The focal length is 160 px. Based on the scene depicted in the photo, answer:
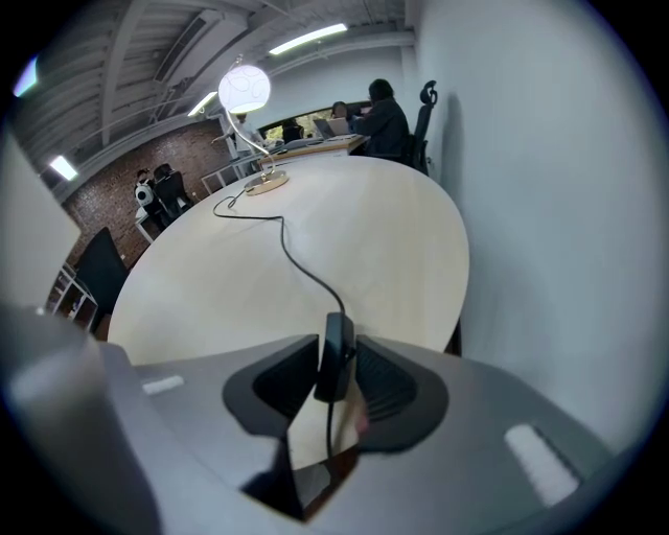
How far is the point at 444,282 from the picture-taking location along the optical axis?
0.138 meters

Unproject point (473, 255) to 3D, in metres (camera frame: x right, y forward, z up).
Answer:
(0.667, 0.635, 0.034)

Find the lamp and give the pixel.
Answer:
[244, 88]

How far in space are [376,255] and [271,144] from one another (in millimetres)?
3197

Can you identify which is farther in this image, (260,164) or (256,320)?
(260,164)

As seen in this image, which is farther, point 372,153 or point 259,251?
point 372,153

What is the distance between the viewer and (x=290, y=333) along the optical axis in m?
0.129

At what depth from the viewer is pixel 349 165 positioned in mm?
479

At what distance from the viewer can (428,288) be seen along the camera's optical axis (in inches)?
5.41

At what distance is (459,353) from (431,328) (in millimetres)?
777

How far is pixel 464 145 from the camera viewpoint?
64.7cm

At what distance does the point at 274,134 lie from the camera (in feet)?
11.586

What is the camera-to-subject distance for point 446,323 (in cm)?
11.2

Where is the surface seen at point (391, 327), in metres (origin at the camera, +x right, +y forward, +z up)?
(0.044, 0.120, -0.053)

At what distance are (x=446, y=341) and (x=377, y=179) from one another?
0.364m

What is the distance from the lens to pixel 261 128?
126.95 inches

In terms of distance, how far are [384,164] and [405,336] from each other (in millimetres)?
508

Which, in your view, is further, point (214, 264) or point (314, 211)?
point (314, 211)
